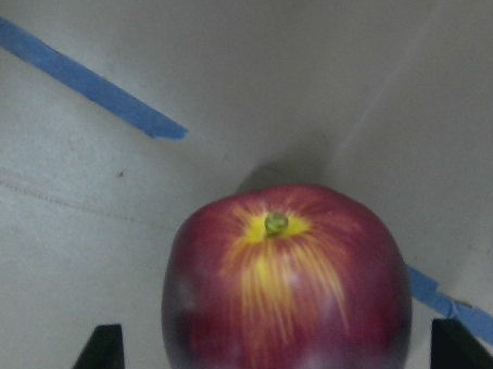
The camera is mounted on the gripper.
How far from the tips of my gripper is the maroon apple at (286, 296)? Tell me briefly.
I'd put it at 44 mm.
